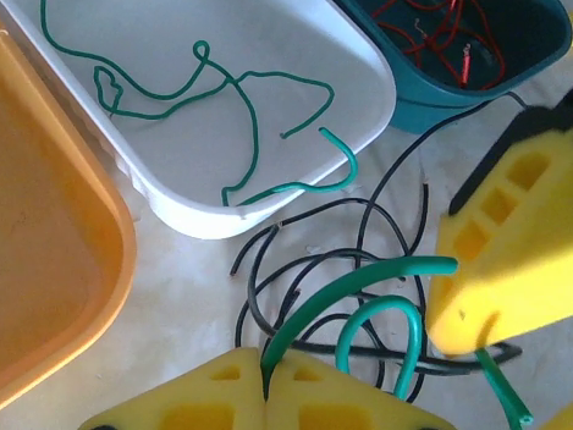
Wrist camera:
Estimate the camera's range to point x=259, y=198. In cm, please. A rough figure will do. The camera is 24 centimetres from point x=259, y=198.
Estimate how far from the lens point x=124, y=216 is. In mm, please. The depth is 203 millimetres.
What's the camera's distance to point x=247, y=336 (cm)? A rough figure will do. I'd estimate 26 centimetres.
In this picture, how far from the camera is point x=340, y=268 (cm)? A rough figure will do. It's 29 centimetres away.
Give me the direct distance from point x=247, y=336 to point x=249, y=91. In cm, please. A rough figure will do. Looks like 16 centimetres.
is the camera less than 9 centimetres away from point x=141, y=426 yes
